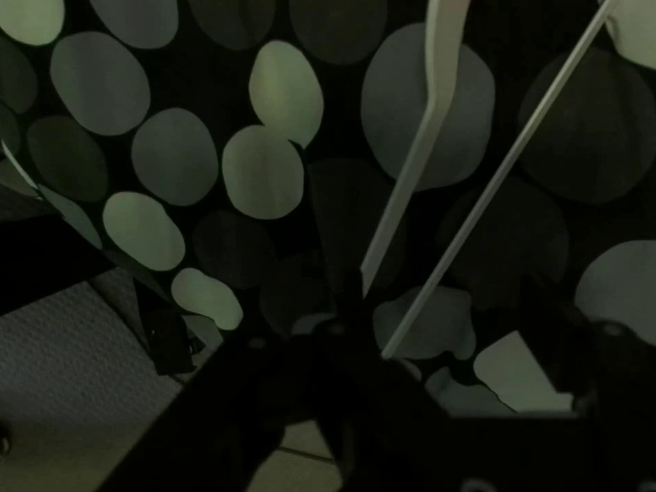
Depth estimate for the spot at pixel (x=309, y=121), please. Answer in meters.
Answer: 0.279 meters
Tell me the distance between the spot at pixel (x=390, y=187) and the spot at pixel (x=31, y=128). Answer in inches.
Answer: 8.5 inches
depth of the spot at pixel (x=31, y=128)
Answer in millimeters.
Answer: 307 millimeters
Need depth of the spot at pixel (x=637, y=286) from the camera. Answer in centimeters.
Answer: 27.5 centimeters
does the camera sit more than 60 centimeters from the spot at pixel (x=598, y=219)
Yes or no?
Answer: no
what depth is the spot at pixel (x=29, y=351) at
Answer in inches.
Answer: 46.6 inches
